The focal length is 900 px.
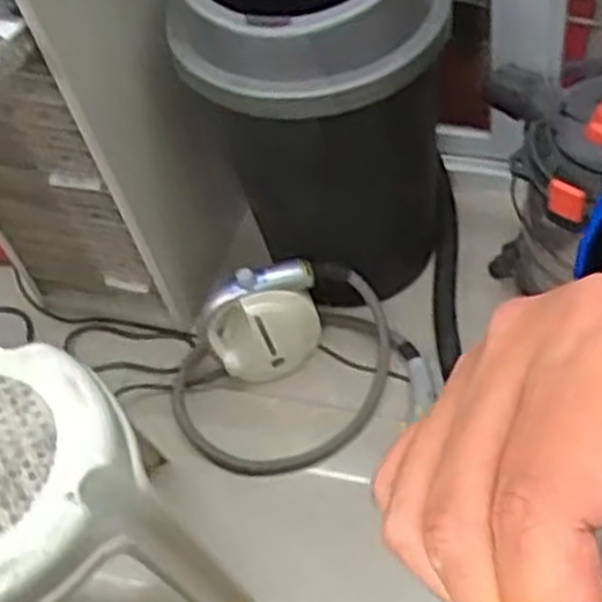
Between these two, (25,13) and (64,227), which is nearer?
(25,13)

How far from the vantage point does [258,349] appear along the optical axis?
4.585 ft

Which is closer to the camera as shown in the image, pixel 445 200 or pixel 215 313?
pixel 215 313

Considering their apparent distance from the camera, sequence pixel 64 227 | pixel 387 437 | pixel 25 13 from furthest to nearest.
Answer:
1. pixel 64 227
2. pixel 387 437
3. pixel 25 13

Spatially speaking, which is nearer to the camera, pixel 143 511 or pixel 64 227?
pixel 143 511

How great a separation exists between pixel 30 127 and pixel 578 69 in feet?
3.35

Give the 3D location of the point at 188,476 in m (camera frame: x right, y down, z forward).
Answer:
(-0.169, 0.272, 1.431)

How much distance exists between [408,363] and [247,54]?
523mm

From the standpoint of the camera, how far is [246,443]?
4.836 feet

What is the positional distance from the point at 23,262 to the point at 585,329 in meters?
1.46

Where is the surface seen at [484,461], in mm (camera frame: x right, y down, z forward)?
(36, 32, 175)

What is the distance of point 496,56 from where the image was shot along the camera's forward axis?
1.34 m

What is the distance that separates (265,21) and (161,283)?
515 millimetres

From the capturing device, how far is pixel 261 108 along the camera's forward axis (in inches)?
44.29

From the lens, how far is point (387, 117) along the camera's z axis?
140.8 cm

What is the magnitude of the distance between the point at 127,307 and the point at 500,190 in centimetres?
67.4

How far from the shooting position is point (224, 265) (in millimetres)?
1497

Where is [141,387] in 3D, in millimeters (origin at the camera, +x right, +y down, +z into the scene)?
(-246, 136, 1466)

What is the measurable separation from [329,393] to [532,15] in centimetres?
65.8

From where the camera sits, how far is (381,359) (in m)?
1.43

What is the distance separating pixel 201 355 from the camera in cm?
145.8

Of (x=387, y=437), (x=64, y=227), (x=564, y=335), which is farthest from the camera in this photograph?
(x=64, y=227)

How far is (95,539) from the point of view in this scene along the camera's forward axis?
0.92 meters
